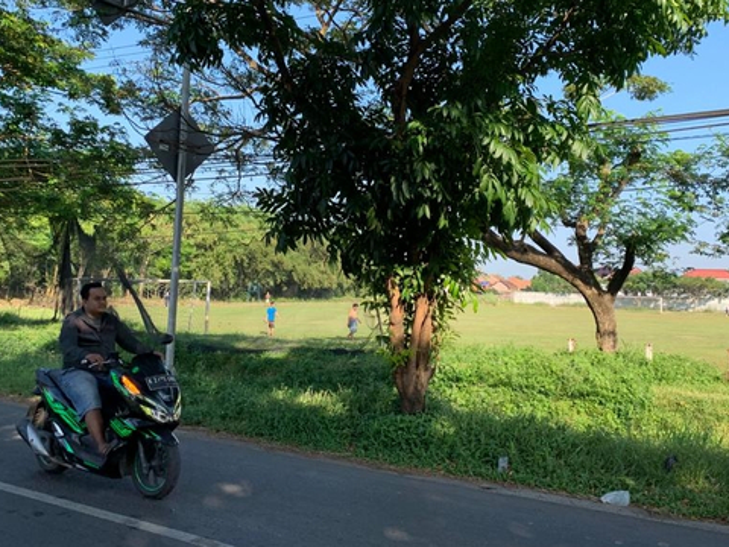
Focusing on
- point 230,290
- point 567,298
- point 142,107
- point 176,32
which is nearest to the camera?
point 176,32

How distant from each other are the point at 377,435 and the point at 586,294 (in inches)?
477

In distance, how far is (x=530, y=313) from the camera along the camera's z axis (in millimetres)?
46555

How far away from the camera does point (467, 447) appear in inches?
254

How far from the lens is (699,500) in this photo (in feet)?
16.3

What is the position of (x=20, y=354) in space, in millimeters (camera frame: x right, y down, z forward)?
(-7381, 1748, 14287)

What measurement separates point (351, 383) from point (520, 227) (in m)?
6.01

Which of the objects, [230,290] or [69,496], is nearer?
[69,496]

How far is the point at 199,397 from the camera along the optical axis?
31.3ft

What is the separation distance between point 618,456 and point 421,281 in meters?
2.57

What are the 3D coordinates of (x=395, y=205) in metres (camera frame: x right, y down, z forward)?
(0.31, -0.66, 6.34)

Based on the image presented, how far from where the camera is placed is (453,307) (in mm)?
7456

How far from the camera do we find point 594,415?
36.9ft

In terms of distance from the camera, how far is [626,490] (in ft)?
17.6

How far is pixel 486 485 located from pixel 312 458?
6.16 feet

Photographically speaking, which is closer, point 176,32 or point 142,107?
point 176,32

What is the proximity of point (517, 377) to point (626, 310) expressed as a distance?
43878 millimetres

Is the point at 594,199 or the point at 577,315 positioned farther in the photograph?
the point at 577,315

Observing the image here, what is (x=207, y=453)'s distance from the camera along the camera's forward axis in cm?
664

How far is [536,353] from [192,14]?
1256 cm

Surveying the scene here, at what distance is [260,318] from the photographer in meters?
31.2

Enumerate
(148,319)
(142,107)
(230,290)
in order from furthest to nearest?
1. (230,290)
2. (148,319)
3. (142,107)

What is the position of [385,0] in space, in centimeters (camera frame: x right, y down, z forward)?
(18, -241, 570)
